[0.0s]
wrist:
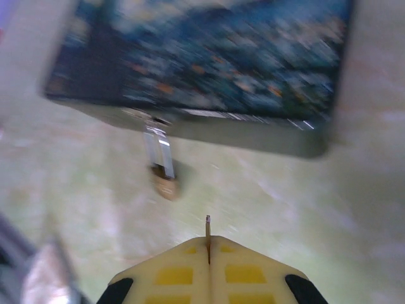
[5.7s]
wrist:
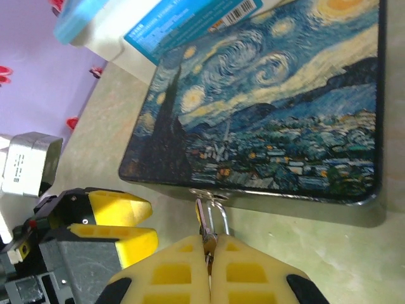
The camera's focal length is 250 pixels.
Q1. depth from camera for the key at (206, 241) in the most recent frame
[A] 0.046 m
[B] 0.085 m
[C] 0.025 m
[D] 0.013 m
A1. B

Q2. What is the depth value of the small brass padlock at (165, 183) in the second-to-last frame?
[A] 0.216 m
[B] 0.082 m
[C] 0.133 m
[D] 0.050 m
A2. A

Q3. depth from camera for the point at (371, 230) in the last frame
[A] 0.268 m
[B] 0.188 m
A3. B

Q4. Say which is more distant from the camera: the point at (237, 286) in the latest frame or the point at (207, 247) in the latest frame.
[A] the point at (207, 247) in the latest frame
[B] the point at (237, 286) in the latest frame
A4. A

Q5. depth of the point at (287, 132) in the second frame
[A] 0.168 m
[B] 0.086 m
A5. A

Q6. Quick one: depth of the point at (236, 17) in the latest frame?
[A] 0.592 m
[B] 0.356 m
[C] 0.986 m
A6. B

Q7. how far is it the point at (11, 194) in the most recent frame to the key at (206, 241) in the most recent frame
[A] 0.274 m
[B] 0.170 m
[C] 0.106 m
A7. B

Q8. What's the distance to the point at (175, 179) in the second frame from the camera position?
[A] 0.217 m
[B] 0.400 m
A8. A

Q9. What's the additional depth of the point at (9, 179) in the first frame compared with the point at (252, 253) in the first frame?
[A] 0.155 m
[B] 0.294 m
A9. B

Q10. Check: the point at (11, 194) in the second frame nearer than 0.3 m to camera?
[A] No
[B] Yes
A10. B

